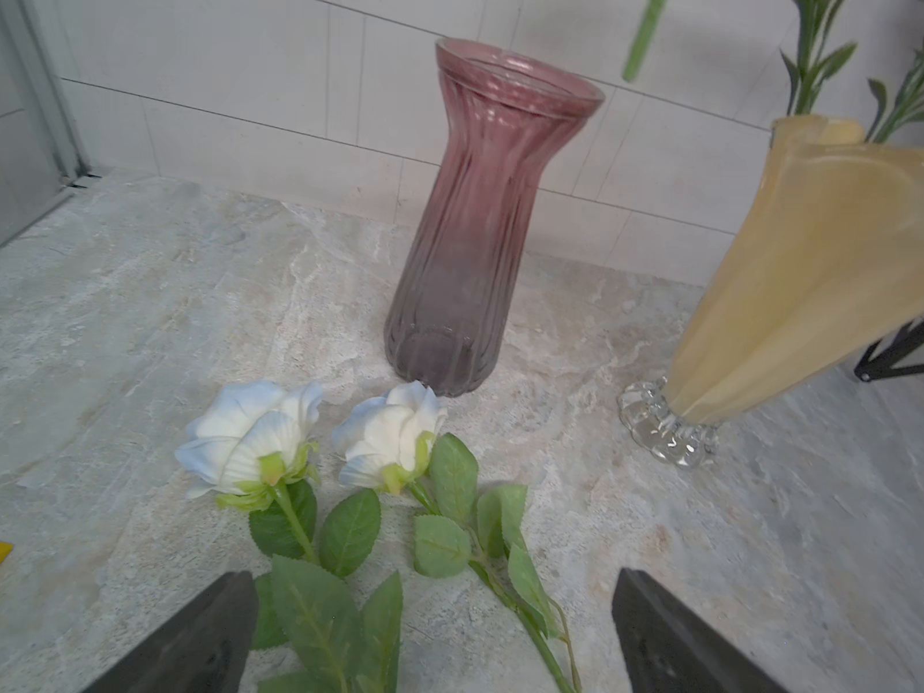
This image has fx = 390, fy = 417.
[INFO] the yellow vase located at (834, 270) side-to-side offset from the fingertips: Right: 22.0 cm.
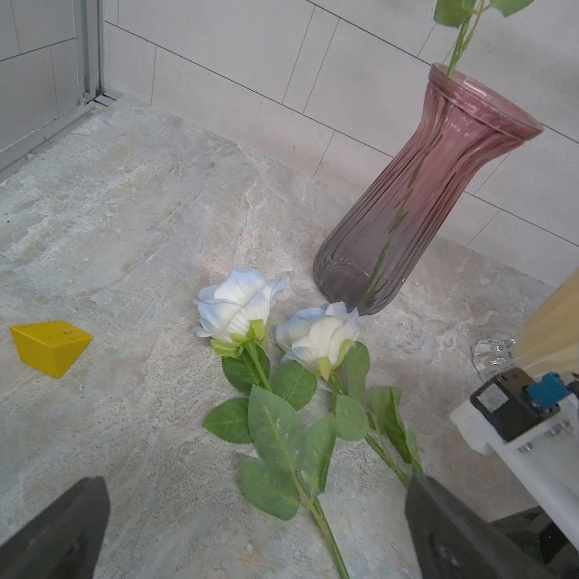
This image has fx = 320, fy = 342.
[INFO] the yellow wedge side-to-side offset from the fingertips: Left: 13.3 cm.
